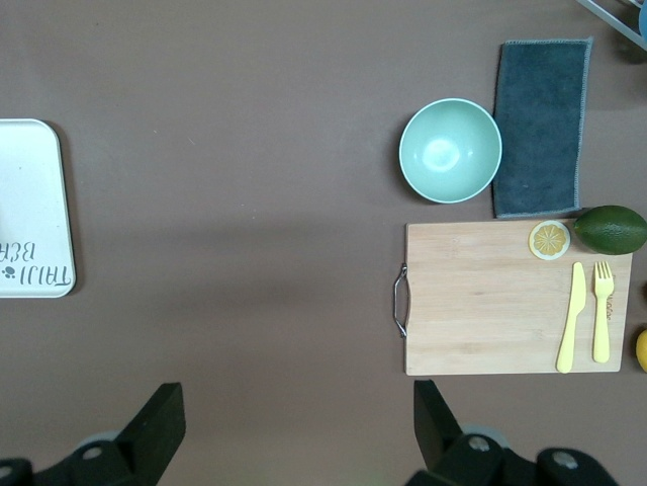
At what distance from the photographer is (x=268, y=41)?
0.538 metres

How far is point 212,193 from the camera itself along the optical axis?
1.885ft

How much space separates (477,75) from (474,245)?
0.238 meters

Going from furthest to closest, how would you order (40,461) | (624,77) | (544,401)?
(40,461) > (544,401) > (624,77)

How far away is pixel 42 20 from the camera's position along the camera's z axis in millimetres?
540

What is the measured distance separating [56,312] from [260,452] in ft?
1.300

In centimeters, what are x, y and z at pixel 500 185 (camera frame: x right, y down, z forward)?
(25.2, -8.4, 56.0)

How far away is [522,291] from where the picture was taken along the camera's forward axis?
1.896 ft

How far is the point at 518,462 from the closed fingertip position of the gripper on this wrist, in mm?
87

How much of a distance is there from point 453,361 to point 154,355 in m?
0.469

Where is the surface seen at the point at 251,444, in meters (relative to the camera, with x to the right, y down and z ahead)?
(-0.123, 0.330, 0.640)

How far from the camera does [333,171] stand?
566 mm

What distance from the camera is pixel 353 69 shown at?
0.542 m

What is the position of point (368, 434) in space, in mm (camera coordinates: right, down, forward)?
(69, 308, 631)

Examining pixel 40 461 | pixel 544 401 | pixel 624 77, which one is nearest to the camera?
pixel 624 77

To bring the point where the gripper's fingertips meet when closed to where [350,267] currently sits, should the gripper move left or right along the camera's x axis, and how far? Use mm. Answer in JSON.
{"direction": "right", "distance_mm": 48}

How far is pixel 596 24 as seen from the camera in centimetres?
52.7

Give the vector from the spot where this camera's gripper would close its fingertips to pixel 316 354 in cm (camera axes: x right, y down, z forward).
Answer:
(-0.3, 11.2, 44.8)

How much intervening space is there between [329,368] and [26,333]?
0.484 metres

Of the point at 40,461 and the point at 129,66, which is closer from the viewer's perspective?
the point at 129,66

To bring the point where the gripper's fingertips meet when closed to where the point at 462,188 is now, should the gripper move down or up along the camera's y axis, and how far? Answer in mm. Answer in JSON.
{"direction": "up", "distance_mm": 136}

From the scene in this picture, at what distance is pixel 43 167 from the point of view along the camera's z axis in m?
0.569

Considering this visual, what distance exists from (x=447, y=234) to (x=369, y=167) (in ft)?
0.488

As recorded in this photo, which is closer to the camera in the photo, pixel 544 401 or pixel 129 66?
pixel 129 66

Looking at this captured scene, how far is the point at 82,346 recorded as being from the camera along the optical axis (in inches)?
24.35

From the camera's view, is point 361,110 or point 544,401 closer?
point 361,110

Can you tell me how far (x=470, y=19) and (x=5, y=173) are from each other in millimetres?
702
